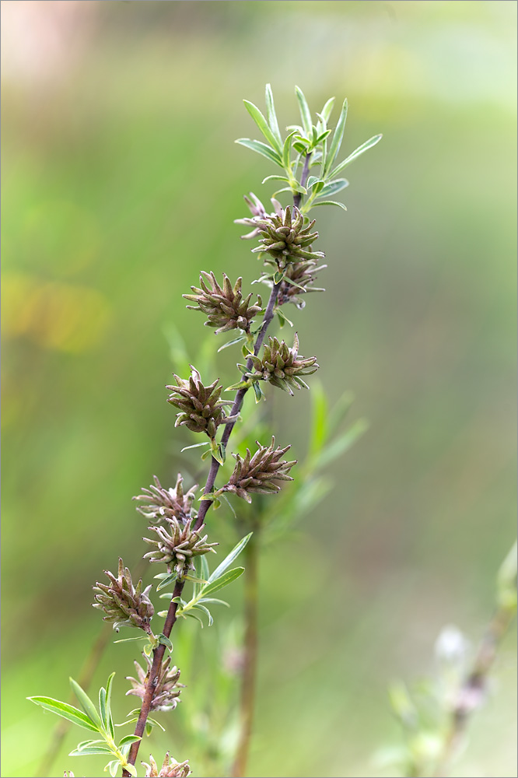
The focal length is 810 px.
The 3D distance between the leaf cluster at stem tip @ (304, 151) and the main stem @ (201, 518) comes to 7.5 cm.
The depth of the narrow green leaf @ (336, 138) is 16.1 cm.
From the lens, the leaf cluster at stem tip @ (304, 151) is about 16.2 cm away.
Along the camera's viewing axis, the main stem @ (201, 518) is 15.0 cm out.
The surface at (302, 155) sits 16.5 cm from the camera.
As far as I can tell, the surface at (240, 483) is 14.9 cm from the camera.
The surface at (295, 230) sits 14.7 cm from the camera.
